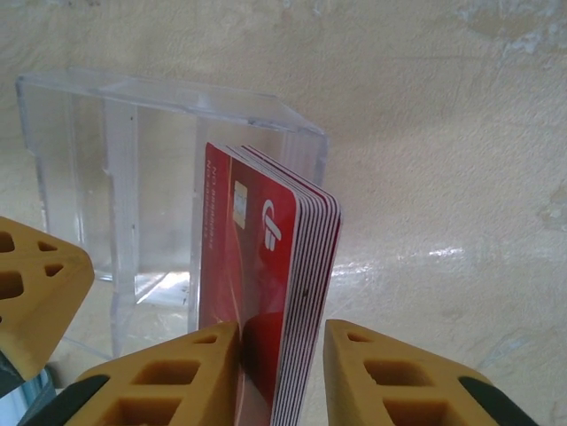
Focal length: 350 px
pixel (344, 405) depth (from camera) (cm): 7
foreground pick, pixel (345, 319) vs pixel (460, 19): pixel (460, 19)
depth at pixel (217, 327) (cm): 9
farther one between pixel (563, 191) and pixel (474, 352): pixel (474, 352)
